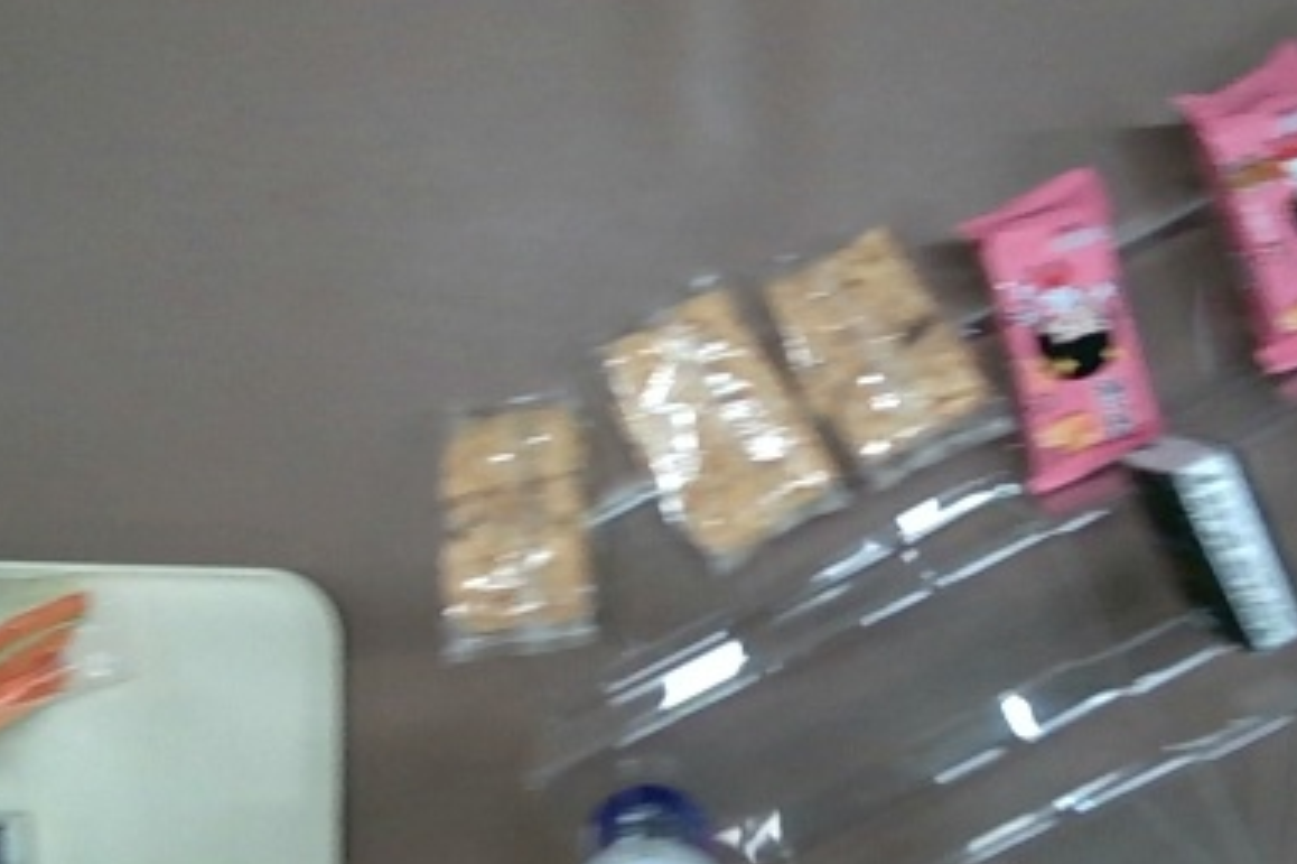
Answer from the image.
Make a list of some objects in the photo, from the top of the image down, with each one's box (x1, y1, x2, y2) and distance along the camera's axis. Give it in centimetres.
- pink snack package: [961, 168, 1163, 494]; 52.3 cm
- packaged sandwich: [763, 229, 991, 484]; 55.3 cm
- packaged sandwich: [601, 289, 843, 568]; 55.8 cm
- packaged sandwich: [437, 397, 598, 662]; 55.0 cm

